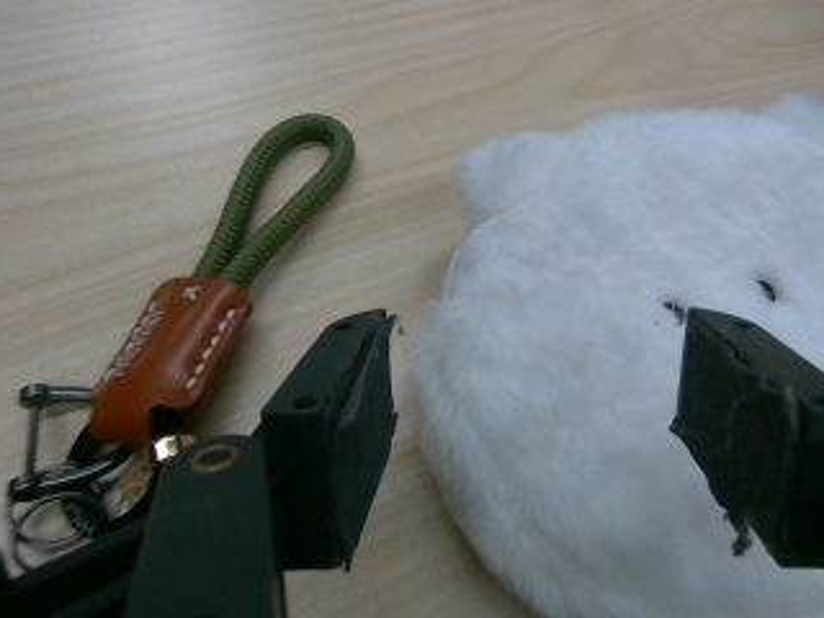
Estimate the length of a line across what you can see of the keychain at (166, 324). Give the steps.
Physical span: about 12.6 cm
Endpoints: (14, 553), (305, 116)
Span in the image = sqrt((305 - 14)^2 + (553 - 116)^2) = 525 px
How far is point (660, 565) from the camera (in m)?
0.112
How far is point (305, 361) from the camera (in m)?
0.079
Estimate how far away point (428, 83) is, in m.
0.191
